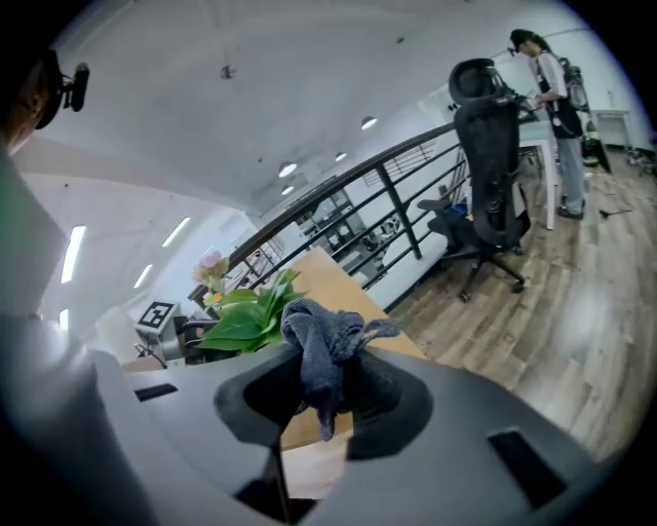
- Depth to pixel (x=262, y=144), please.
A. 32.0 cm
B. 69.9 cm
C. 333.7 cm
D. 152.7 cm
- C
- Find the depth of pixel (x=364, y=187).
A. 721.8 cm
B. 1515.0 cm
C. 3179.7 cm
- A
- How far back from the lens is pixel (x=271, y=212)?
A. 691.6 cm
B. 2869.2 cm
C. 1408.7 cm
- A
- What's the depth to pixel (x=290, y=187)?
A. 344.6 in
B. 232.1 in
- B
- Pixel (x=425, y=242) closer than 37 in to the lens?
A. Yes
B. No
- B
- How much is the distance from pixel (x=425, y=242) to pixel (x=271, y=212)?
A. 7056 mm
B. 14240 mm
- A
